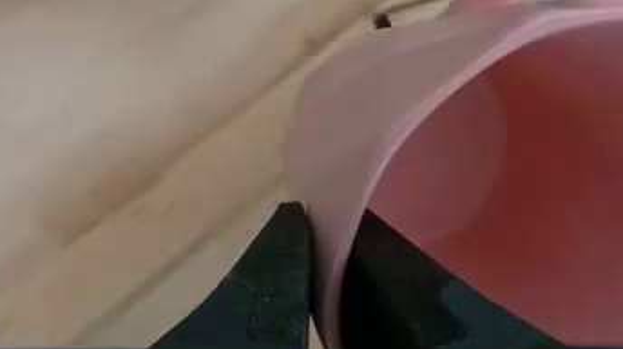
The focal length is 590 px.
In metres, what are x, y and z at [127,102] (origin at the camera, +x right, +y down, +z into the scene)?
(-0.112, -0.044, 0.349)

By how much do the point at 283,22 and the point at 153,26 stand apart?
0.09m

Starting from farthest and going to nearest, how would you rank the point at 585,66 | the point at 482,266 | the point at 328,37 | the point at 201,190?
1. the point at 328,37
2. the point at 201,190
3. the point at 482,266
4. the point at 585,66

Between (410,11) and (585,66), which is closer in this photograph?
(585,66)

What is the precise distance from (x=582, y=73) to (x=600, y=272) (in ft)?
0.14

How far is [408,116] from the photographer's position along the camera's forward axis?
8.3 cm

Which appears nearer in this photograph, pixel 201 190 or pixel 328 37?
pixel 201 190

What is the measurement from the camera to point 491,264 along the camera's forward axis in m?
0.15

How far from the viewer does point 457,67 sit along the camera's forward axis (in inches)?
3.28

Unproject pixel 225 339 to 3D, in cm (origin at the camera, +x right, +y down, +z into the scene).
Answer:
(-0.9, 1.7, 6.2)

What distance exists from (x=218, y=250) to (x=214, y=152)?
0.207ft

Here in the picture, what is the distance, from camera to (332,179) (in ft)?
0.32

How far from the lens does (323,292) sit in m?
0.09

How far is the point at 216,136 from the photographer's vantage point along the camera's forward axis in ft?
1.25

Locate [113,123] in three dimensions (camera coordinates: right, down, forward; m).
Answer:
(-0.119, -0.030, 0.346)

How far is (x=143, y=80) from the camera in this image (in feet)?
1.16

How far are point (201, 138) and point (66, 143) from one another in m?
0.08

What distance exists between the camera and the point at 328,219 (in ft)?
0.31

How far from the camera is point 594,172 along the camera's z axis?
139mm

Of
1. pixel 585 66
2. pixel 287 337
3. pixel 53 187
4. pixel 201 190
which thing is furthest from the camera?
pixel 201 190

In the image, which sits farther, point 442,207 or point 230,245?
point 230,245

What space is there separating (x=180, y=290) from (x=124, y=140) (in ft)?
0.33

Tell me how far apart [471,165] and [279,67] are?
0.26 metres
